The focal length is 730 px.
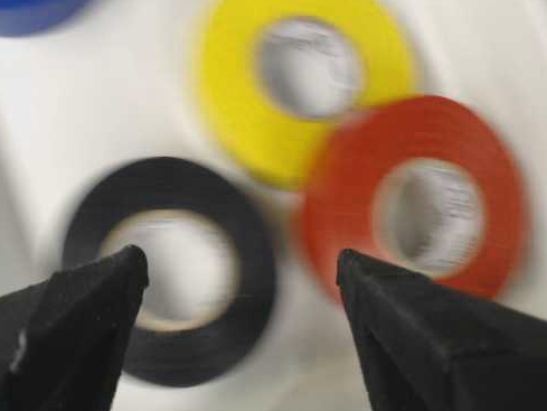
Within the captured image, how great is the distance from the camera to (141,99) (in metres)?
0.250

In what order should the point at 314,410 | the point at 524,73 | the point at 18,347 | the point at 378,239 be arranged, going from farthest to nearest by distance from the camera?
1. the point at 524,73
2. the point at 314,410
3. the point at 378,239
4. the point at 18,347

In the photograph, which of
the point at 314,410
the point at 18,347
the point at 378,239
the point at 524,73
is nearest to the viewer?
the point at 18,347

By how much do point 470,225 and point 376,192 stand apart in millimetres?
40

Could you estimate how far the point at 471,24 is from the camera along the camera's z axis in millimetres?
271

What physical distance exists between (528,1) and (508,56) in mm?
20

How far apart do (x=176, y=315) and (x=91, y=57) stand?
94 millimetres

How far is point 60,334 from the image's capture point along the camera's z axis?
102 mm

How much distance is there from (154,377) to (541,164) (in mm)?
152

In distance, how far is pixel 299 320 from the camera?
239mm

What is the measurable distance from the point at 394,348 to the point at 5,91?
17.3 cm

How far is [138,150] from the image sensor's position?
0.245 m

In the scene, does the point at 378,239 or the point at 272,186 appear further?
the point at 272,186

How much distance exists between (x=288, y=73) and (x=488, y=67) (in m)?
0.073

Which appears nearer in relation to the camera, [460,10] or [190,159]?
[190,159]

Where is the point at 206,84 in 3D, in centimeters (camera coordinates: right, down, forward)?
(-2.2, -3.9, 23.5)

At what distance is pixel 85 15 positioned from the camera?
25.3 cm

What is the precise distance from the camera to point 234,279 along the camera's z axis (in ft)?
0.728

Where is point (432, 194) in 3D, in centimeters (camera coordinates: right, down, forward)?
(5.4, -0.4, 25.0)

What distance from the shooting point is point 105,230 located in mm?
218

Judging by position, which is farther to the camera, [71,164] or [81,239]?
[71,164]

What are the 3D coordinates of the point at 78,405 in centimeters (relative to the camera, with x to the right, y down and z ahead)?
(-3.3, 3.4, 12.1)

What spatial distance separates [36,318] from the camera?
0.102m
